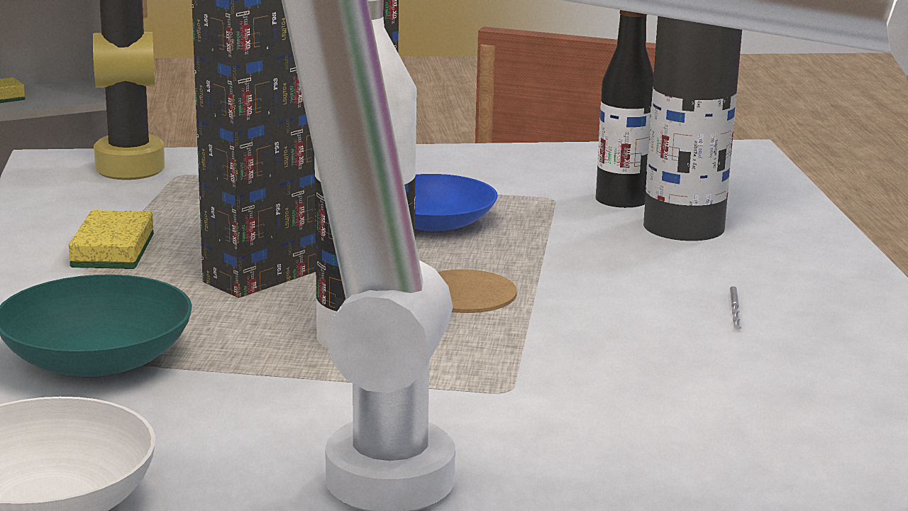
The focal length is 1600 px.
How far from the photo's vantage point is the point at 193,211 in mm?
1754

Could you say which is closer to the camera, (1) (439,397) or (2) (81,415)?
(2) (81,415)

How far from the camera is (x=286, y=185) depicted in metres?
1.54

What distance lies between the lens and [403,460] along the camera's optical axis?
1167 mm

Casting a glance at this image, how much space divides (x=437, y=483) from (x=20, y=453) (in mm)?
319

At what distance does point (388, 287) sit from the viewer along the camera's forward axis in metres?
1.12

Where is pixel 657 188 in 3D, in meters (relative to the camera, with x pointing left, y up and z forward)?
(-0.216, 0.071, 1.701)

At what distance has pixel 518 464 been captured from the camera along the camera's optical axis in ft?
4.06

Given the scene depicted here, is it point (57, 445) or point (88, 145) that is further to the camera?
point (88, 145)

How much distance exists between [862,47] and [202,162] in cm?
70.4

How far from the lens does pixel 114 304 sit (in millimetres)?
1456

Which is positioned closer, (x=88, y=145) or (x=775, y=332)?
(x=775, y=332)

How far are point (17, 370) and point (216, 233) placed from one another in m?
0.24

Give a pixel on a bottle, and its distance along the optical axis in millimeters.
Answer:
(626,118), 1760 millimeters

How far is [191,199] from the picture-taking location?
70.59 inches

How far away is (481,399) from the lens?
4.403ft

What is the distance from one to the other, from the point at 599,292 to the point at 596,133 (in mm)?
1433

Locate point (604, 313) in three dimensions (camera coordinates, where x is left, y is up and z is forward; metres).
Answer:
(-0.143, -0.055, 1.517)
